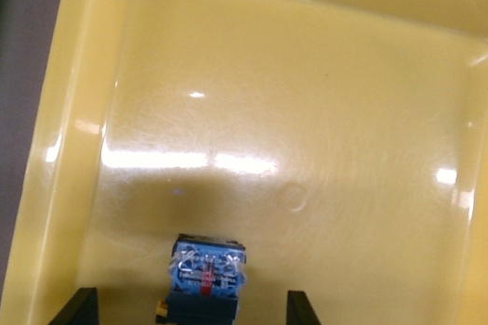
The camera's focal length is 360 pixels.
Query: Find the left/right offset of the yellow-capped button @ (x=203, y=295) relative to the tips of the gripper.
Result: Roughly 0.3 cm to the right.
